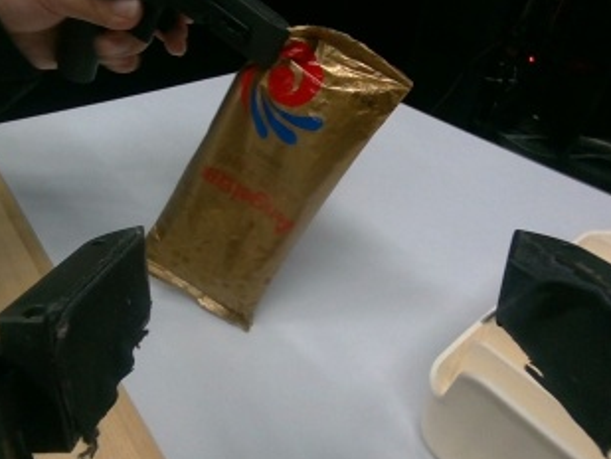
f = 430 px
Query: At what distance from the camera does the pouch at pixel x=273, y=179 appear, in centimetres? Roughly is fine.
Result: 26cm
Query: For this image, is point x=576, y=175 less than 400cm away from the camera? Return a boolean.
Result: true
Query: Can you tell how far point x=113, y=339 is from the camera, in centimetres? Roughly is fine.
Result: 7cm
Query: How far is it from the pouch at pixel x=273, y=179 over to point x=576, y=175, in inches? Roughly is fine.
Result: 74in
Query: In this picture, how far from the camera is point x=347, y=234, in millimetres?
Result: 391mm
